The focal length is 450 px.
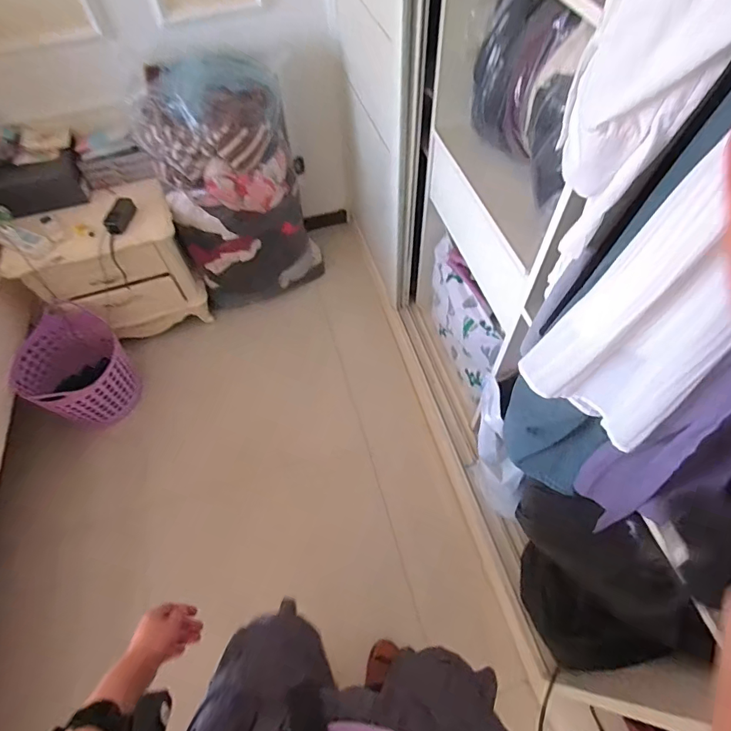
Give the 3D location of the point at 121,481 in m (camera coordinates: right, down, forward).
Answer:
(-0.973, 0.464, 1.786)

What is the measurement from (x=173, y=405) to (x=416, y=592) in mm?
1311

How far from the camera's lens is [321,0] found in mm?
1513

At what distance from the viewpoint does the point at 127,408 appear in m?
1.727

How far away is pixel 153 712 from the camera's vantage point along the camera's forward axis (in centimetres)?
47.0

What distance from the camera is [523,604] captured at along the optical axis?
1266mm

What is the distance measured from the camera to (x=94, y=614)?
1.714 meters

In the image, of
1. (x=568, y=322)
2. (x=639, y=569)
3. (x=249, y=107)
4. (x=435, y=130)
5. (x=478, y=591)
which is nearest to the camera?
(x=568, y=322)

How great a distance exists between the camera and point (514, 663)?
49.17 inches

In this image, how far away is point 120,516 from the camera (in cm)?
178.9

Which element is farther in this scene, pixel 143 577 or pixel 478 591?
pixel 143 577

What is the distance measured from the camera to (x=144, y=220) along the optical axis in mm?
1565

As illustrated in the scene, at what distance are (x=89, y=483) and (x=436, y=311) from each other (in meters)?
1.465

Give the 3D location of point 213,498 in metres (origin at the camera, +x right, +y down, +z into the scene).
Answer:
(-0.654, 0.571, 1.918)

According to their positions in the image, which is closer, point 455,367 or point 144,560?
point 455,367

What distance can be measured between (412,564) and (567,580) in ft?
3.511

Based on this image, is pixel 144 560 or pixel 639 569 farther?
pixel 144 560

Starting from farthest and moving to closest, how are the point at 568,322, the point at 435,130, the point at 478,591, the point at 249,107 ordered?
the point at 478,591
the point at 249,107
the point at 435,130
the point at 568,322

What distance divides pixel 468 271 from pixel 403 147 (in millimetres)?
378

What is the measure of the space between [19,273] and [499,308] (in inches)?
60.04

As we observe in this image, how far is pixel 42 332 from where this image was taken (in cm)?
158.6

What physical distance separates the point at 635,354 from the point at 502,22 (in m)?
0.821

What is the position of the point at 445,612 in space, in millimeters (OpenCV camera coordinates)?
(307, 944, 1712)
